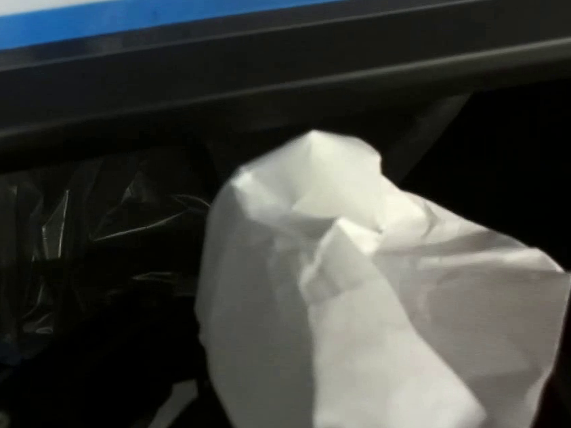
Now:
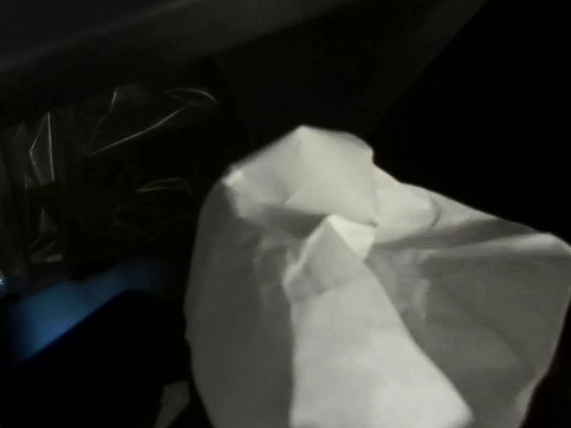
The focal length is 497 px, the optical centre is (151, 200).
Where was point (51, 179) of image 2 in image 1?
[57, 254]
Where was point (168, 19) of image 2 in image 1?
[213, 100]
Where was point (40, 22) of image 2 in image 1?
[141, 89]
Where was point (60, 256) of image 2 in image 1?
[51, 329]
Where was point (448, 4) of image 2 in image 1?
[400, 144]
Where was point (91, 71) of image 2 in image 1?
[163, 122]
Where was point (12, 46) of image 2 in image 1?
[123, 99]
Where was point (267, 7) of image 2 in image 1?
[269, 104]
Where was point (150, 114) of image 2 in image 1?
[154, 212]
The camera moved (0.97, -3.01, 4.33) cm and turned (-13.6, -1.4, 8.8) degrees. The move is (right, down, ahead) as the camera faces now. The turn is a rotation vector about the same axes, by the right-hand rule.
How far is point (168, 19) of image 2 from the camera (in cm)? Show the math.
Match in image 1: (213, 100)
Lens distortion: small
With the camera's turn undone = (213, 100) rotated by (13.6, 1.4, -8.8) degrees = (204, -42)
Shift in y = -42 - 19 = -61 px
Pixels from centre = -42 - 200 = -242 px
Depth = (focal length * move down - pixels from centre * move ahead) / shift = (497 * (-3.01) - (-242) * 4.33) / (-61) = (-1495.97 - (-1047.86)) / (-61) = -448.11 / (-61) = 7.3 cm
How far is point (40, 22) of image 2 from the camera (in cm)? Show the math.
Match in image 1: (141, 89)
Lens distortion: small
With the camera's turn undone = (141, 89) rotated by (13.6, 1.4, -8.8) degrees = (125, -42)
Shift in x = 125 - 40 = 85 px
Pixels from centre = 125 - 151 = -26 px
Depth = (focal length * move right - pixels from centre * move ahead) / shift = (497 * 0.97 - (-26) * 4.33) / 85 = (482.09 - (-112.58)) / 85 = 594.67 / 85 = 7.0 cm
